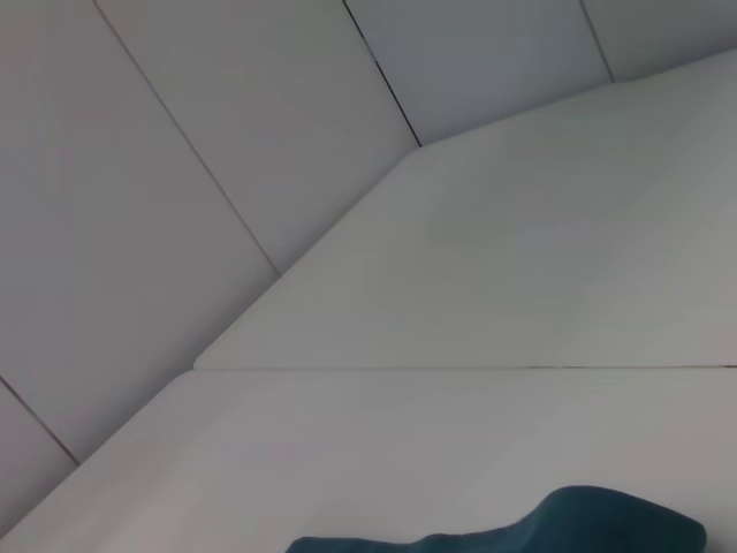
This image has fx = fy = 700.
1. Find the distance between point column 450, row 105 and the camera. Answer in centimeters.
118.5 cm
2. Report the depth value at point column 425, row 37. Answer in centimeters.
113.0 cm
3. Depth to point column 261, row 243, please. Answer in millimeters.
1084 mm
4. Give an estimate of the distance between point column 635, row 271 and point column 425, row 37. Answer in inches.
27.6 in
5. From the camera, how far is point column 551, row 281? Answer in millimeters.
612 mm
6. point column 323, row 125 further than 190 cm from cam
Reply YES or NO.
NO
